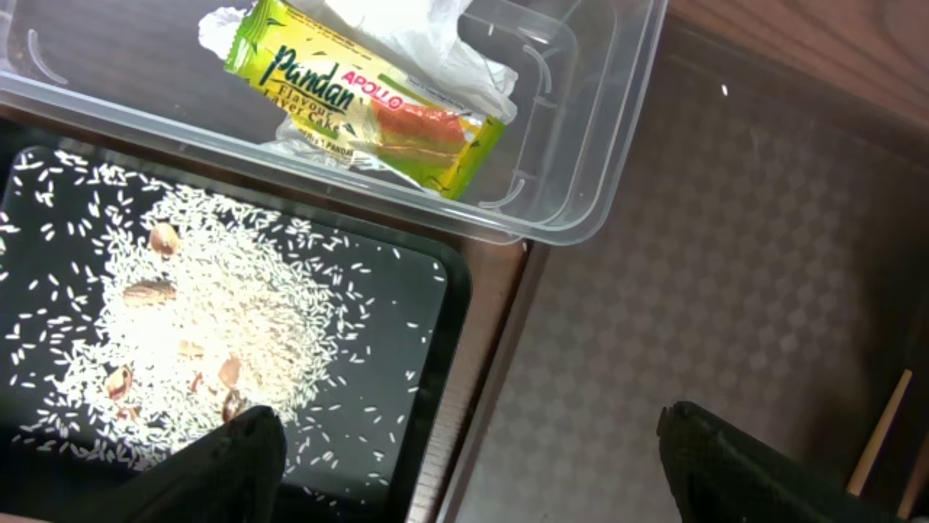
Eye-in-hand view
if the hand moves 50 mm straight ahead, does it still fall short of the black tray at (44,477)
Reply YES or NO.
YES
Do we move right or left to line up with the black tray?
left
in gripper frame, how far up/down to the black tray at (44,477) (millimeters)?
down: 155 mm
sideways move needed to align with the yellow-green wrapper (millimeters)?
left: 55 mm
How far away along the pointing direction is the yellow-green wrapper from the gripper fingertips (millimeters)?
186 mm
